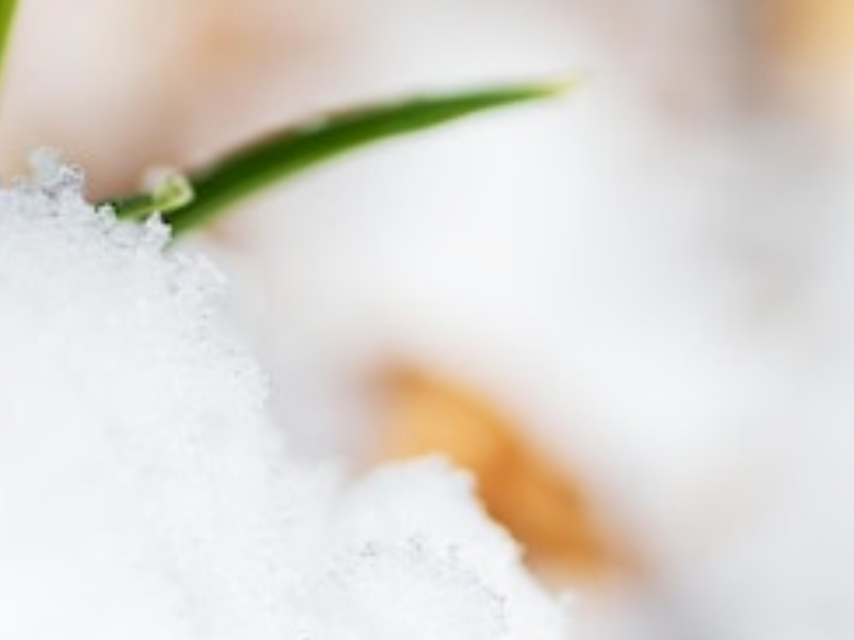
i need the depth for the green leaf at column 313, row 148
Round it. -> 26 cm.
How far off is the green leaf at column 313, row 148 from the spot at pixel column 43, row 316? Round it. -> 5 cm.
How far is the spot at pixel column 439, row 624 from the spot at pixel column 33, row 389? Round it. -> 2 cm.
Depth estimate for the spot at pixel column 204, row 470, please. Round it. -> 21 cm.
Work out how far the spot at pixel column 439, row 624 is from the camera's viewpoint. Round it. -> 21 cm.
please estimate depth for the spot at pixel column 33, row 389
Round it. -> 20 cm.
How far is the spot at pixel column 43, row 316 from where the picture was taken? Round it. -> 21 cm.
